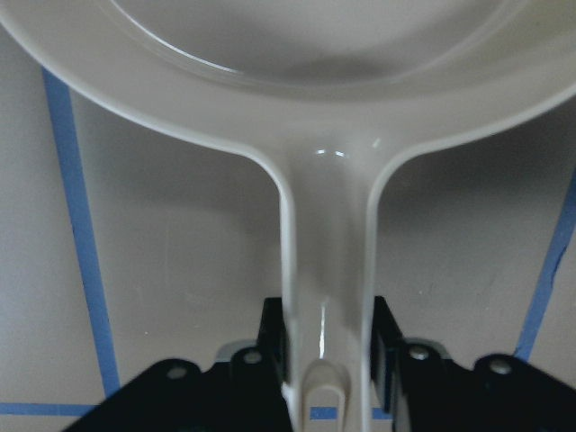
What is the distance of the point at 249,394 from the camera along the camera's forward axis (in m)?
0.089

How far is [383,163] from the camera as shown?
144mm

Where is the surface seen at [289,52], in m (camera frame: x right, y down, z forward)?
(-0.002, -0.066, 0.171)

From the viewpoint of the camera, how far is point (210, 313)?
0.225m

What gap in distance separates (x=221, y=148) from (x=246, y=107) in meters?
0.027

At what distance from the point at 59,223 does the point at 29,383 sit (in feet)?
0.360

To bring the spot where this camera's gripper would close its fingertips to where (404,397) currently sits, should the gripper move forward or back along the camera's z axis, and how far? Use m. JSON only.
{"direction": "back", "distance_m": 0.069}

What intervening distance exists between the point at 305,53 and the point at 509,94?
0.079 meters

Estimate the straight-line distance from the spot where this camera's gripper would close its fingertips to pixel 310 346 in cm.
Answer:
1.3

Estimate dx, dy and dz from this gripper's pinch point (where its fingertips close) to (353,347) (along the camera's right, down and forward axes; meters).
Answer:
(0.010, 0.012, -0.001)

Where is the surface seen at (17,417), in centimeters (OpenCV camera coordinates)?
(-16.8, 12.2, 25.2)

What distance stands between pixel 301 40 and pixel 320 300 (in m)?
0.103

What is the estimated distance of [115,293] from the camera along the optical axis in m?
0.218

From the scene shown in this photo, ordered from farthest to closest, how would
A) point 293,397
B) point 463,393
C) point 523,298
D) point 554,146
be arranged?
1. point 523,298
2. point 554,146
3. point 293,397
4. point 463,393

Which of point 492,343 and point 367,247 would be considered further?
point 492,343

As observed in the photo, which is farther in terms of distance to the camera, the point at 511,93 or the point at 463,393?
the point at 511,93

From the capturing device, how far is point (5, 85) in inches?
6.89

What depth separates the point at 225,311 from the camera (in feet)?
0.738

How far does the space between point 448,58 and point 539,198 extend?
8.5 centimetres

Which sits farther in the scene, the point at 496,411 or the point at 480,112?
the point at 480,112

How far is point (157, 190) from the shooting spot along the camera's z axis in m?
0.196

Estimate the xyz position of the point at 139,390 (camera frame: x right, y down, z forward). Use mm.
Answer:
(-36, 40, 96)

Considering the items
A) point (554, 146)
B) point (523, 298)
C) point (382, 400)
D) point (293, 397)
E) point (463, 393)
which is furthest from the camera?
point (523, 298)

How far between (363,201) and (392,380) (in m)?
0.063

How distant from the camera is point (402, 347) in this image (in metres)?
0.113

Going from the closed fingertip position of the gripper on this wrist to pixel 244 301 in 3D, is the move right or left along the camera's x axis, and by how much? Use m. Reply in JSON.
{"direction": "left", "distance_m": 0.038}

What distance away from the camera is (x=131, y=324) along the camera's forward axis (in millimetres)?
227
